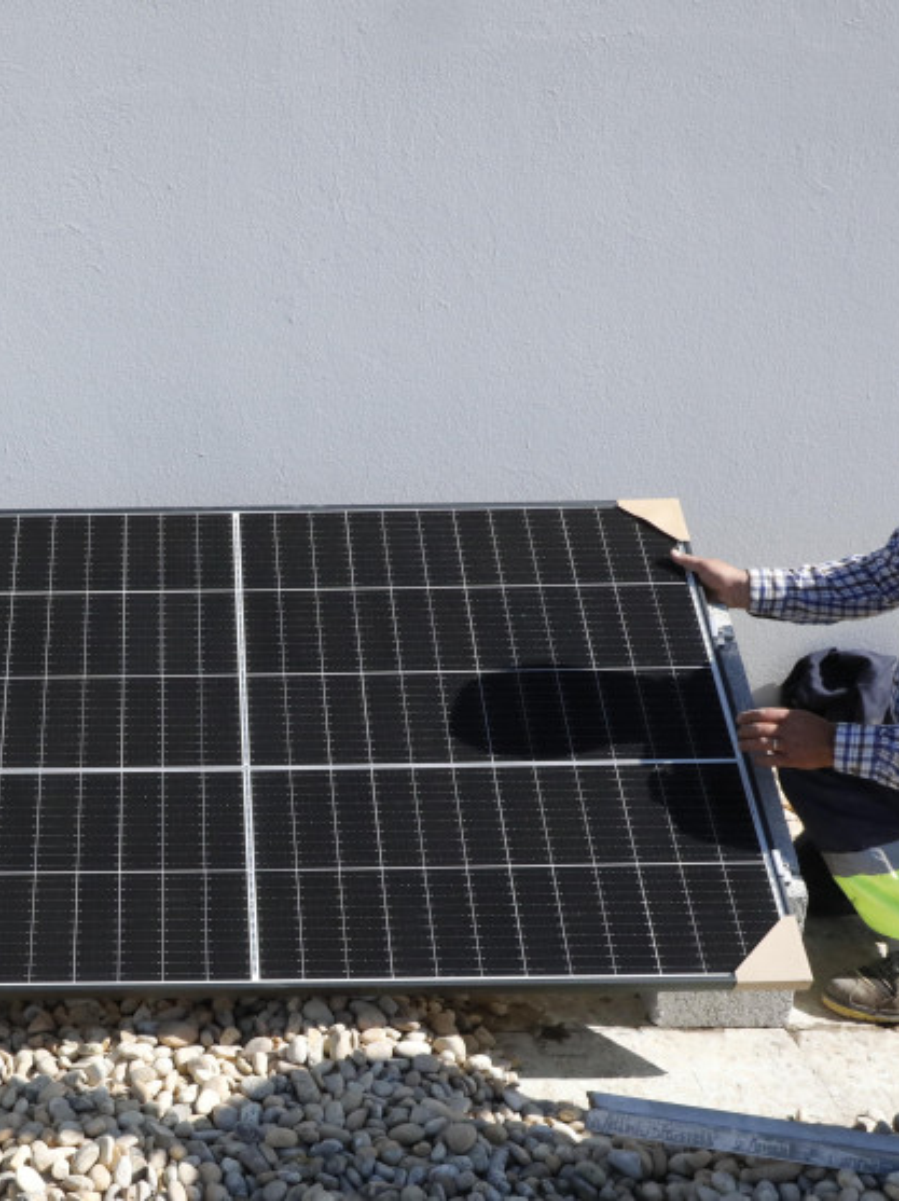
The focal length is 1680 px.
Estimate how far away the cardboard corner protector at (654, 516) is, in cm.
650.4
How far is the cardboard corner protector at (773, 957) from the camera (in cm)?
519.5
